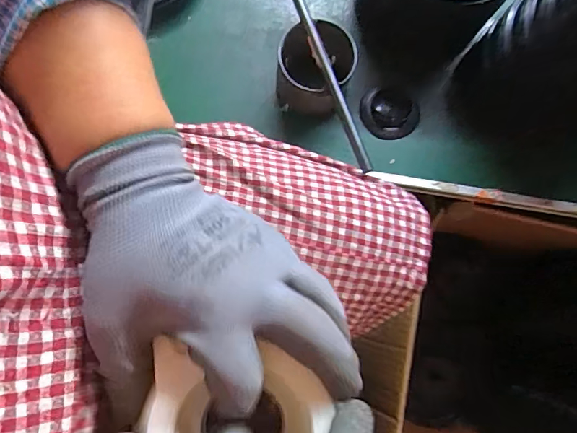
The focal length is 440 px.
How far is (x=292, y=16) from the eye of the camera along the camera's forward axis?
49.1cm

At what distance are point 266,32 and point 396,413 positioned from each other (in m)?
0.426

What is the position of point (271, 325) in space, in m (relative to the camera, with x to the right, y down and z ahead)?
(-0.008, 0.050, 0.200)

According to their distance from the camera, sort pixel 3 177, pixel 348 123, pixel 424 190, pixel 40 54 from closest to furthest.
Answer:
pixel 3 177 → pixel 40 54 → pixel 348 123 → pixel 424 190

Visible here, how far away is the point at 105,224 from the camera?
207 millimetres

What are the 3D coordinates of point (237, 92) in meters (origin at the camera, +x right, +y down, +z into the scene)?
(-0.055, -0.133, 0.472)

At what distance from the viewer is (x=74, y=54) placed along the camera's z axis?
20.8cm

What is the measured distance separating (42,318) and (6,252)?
0.042 meters

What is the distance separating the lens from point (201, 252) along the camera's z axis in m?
0.201

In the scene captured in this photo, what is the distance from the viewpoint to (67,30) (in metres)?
0.209

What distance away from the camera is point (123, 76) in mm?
216

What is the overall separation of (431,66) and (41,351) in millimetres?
439

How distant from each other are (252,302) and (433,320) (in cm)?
54.2

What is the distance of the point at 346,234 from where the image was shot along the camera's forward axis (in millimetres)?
356

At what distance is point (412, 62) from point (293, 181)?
213 mm

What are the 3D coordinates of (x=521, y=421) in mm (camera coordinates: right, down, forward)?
(305, 269, 591)

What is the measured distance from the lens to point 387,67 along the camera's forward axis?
48.4 centimetres

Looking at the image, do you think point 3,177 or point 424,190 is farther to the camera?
point 424,190

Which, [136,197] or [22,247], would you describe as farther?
[136,197]

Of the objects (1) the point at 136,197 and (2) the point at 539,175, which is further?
(2) the point at 539,175

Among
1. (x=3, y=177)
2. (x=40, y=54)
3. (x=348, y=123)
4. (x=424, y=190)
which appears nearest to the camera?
(x=3, y=177)

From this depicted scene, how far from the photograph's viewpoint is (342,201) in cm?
36.4

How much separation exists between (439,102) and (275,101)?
17.2 centimetres
